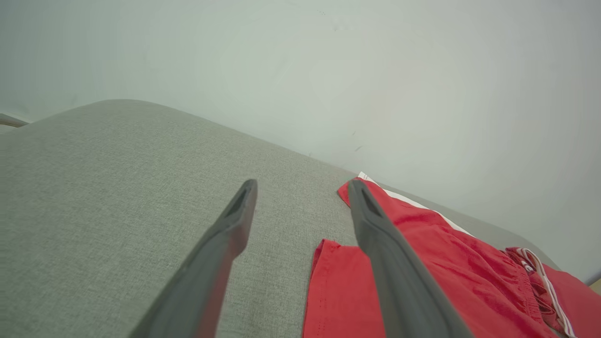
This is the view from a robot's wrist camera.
how far is it the surface at (132, 292) to the red shorts located at (460, 269)
A rough figure will do.

0.35 metres

how far is it the surface at (186, 249) to the surface at (260, 288)
A rough figure will do.

0.07 metres

how far is it the surface at (307, 97) to the surface at (295, 257)
A rough figure will do.

0.43 metres

how far is it the surface at (370, 220) to the surface at (292, 42)
A rough figure will do.

0.52 metres

Which is closer to the camera if you compare the red shorts located at (460, 269) and the surface at (260, 288)?

The surface at (260, 288)

Check: the surface at (132, 292) nearer than 0.4 metres to camera? Write 1 for yes and 0 for no.

1

From where this photo was taken, how far away is the surface at (307, 97)? A rough figure will do.

0.57 metres

If I'm looking through this camera, how far away is the surface at (292, 42)? A rough figure will do.

0.51 metres

